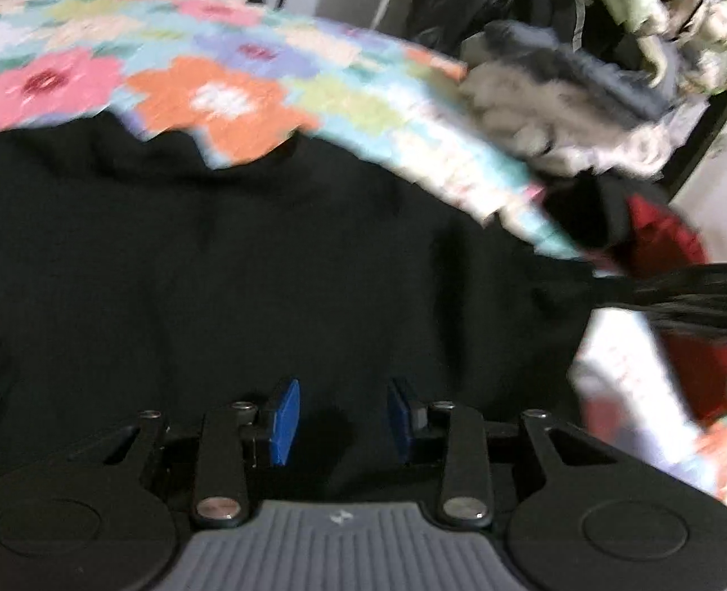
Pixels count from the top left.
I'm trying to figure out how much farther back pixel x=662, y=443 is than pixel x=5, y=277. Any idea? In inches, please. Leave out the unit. 4.4
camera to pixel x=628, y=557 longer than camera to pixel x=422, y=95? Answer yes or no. No
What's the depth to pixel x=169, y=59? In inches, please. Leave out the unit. 13.2
